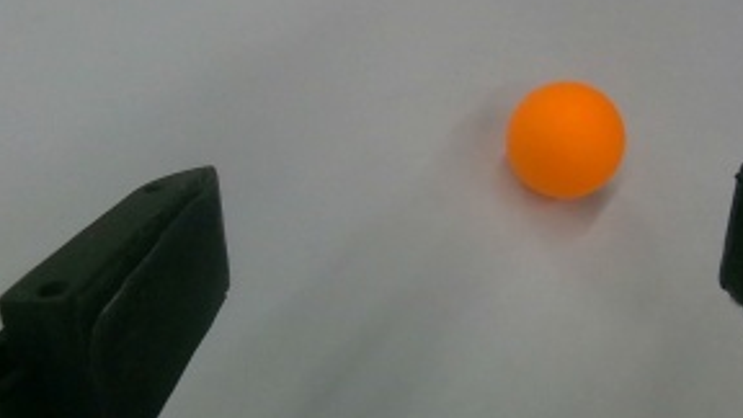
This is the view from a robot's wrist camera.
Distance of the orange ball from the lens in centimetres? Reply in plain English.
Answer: It's roughly 17.7 centimeters from the lens.
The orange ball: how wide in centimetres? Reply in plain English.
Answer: Somewhere near 3.8 centimeters.
